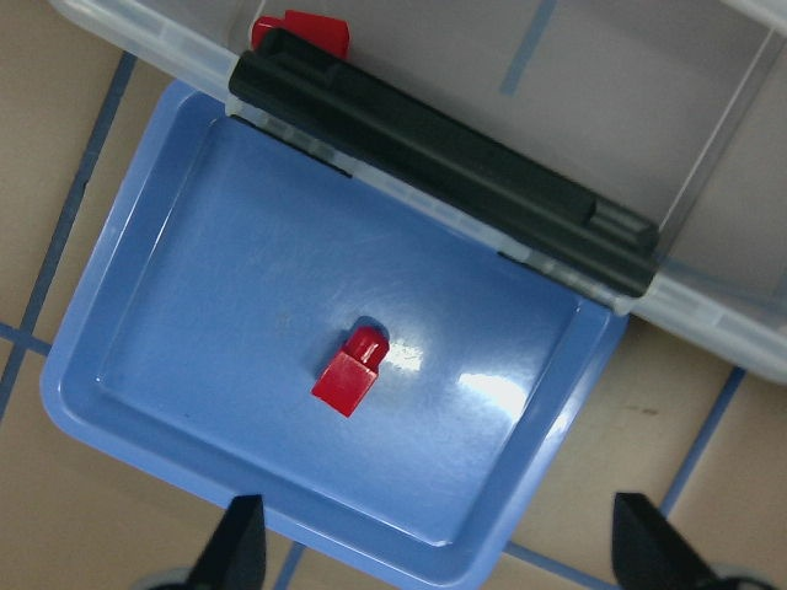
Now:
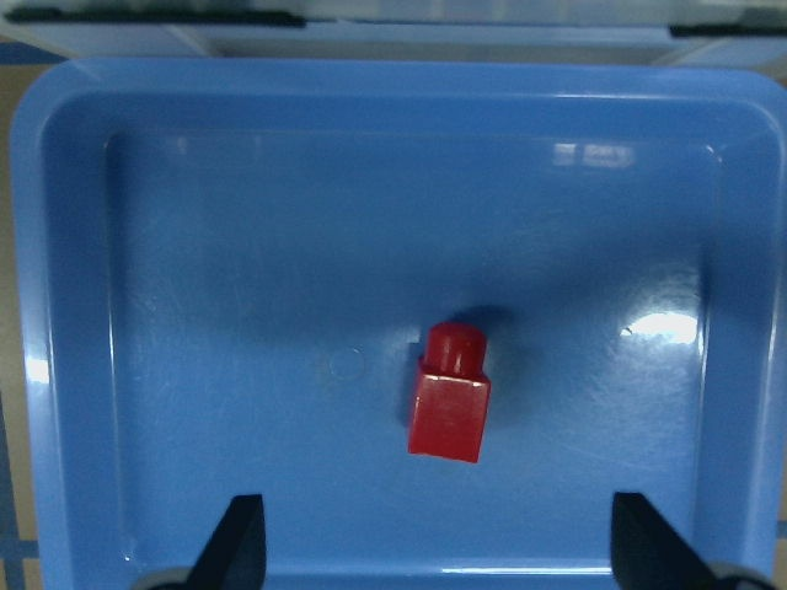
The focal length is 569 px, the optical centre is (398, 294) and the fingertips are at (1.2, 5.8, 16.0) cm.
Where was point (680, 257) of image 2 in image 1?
[530, 355]
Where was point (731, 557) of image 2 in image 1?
[472, 551]
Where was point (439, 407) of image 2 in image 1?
[341, 375]
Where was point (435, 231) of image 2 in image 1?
[391, 272]
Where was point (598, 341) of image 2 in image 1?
[457, 382]
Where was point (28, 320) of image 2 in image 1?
[120, 199]
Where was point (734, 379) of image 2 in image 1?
[524, 442]
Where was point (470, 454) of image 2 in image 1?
[346, 412]
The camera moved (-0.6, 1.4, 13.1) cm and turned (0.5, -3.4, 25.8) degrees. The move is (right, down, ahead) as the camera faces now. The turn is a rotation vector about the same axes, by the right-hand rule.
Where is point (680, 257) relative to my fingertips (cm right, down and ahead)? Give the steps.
Match in image 1: (530, 355)
Lens distortion: small
Without the rotation = (530, 355) rotated by (-0.5, 3.4, -25.8) degrees = (580, 289)
Parallax in x = 580 − 680 = -100 px
Pixels from centre = 580 − 398 = 182 px
Depth = (focal length × move right − pixels from centre × move ahead) ÷ parallax = (569 × (-0.6) − 182 × 13.1) ÷ (-100) = (-341.4 − 2384.2) ÷ (-100) = -2725.6 ÷ (-100) = 27.3 cm
Right of the camera = (x − centre x) × depth ÷ focal length = (680 − 398) × 27.3 ÷ 569 = 13.5 cm
Down from the camera = (y − centre y) × depth ÷ focal length = (257 − 294) × 27.3 ÷ 569 = -1.8 cm
From the fingertips = (right, down, depth) − fingertips = (13.5, -1.8, 27.3) − (1.2, 5.8, 16.0) = (12.3, -7.6, 11.3) cm
Between the fingers? no
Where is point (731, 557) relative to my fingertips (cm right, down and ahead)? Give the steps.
Match in image 1: (472, 551)
Lens distortion: small
Without the rotation = (472, 551) rotated by (-0.5, 3.4, -25.8) degrees = (614, 494)
Parallax in x = 614 − 731 = -117 px
Pixels from centre = 614 − 398 = 216 px
Depth = (focal length × move right − pixels from centre × move ahead) ÷ parallax = (569 × (-0.6) − 216 × 13.1) ÷ (-117) = (-341.4 − 2829.6) ÷ (-117) = -3171 ÷ (-117) = 27.1 cm
Right of the camera = (x − centre x) × depth ÷ focal length = (731 − 398) × 27.1 ÷ 569 = 15.9 cm
Down from the camera = (y − centre y) × depth ÷ focal length = (557 − 294) × 27.1 ÷ 569 = 12.5 cm
From the fingertips = (right, down, depth) − fingertips = (15.9, 12.5, 27.1) − (1.2, 5.8, 16.0) = (14.7, 6.7, 11.1) cm
Between the fingers? no
